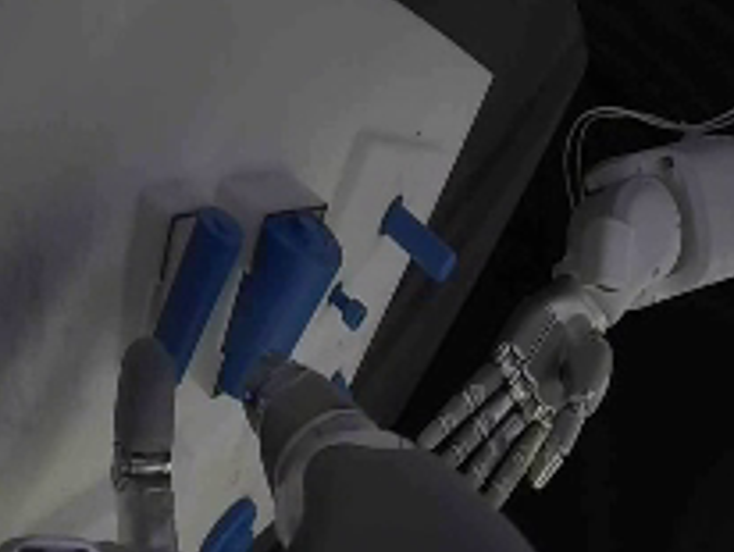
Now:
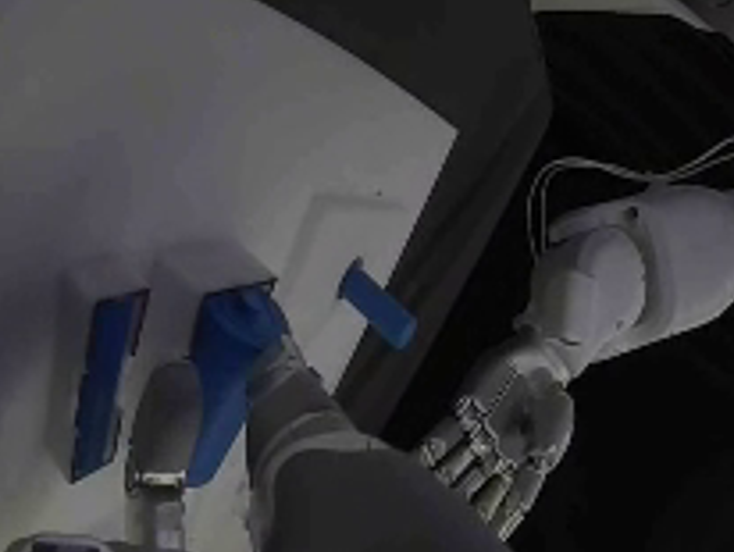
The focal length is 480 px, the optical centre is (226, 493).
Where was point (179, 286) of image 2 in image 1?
[243, 206]
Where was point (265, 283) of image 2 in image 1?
[317, 209]
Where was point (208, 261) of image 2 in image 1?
[266, 187]
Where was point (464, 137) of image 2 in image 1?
[500, 82]
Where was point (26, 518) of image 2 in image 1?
[96, 430]
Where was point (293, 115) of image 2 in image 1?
[341, 56]
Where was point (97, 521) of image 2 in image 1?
hidden
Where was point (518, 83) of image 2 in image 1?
[552, 30]
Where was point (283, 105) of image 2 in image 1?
[331, 46]
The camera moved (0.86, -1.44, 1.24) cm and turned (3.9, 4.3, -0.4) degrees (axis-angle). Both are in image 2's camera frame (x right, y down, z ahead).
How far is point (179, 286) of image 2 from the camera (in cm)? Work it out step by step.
Match in image 1: (243, 206)
Lens distortion: too large to triangulate
Depth by eye ≈ 13.4 cm
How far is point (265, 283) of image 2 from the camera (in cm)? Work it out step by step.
Match in image 1: (317, 209)
Lens distortion: too large to triangulate
Depth by eye ≈ 15.7 cm
